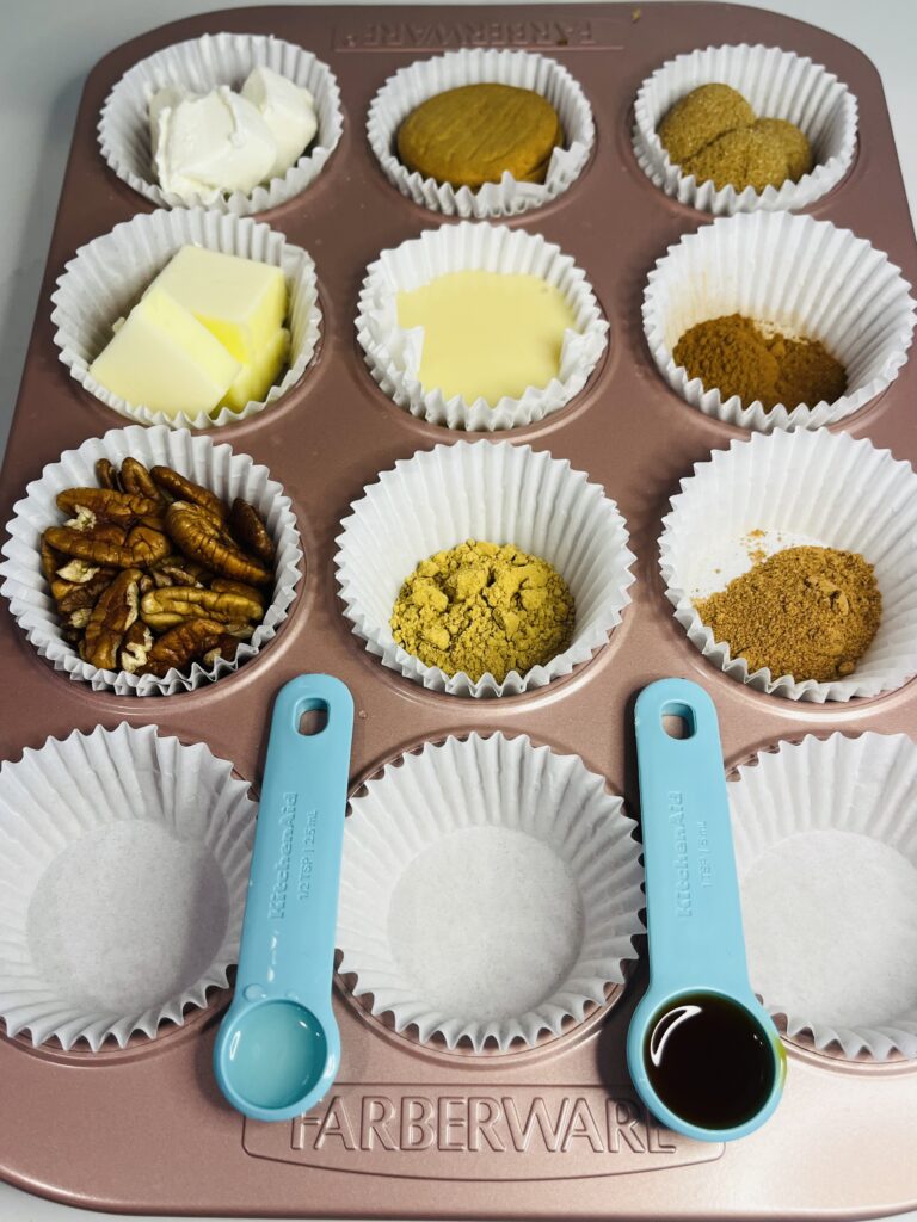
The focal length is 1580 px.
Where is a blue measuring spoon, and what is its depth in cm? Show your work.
Pixel: (694, 936)
Edges: (671, 679), (715, 1137)
Size in pixels = sqrt((715 - 671)**2 + (1137 - 679)**2) = 460 px
Actual size ~ 10.0 cm
Distance = focal length * actual size / size in pixels = 1580 * 10.0 / 460 = 34.3 cm
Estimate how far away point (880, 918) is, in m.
0.374
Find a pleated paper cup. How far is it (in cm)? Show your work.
Pixel: (487, 892)
Edges: (420, 1037), (551, 752)
Size in pixels = sqrt((551 - 420)**2 + (1037 - 752)**2) = 314 px
Actual size ~ 7.4 cm
Distance = focal length * actual size / size in pixels = 1580 * 7.4 / 314 = 37.2 cm
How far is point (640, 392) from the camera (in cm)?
42.6
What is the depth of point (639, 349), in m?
0.433
